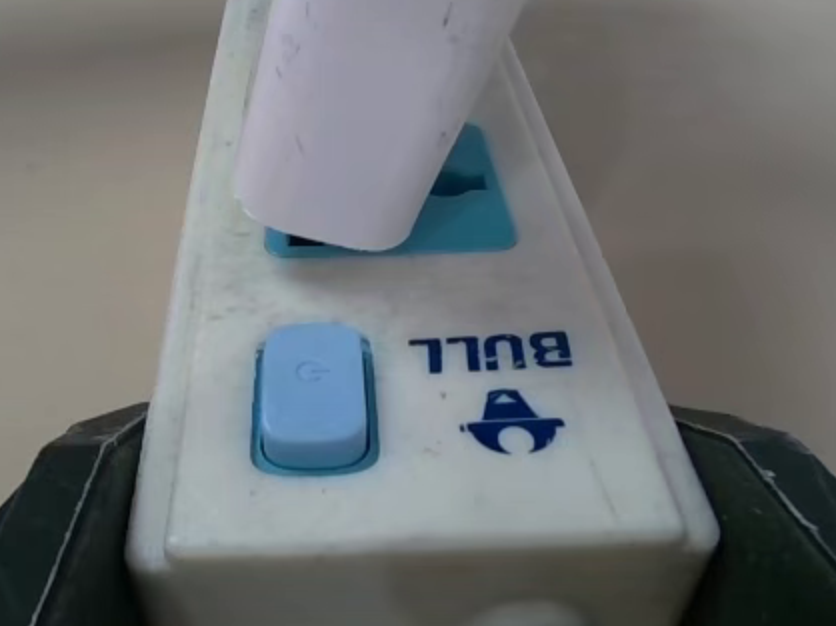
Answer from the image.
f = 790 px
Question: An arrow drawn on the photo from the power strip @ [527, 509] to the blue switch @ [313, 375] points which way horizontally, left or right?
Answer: left

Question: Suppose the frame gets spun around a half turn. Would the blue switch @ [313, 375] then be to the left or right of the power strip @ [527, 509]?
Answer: right

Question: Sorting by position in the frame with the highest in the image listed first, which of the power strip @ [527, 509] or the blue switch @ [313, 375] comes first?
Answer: the blue switch

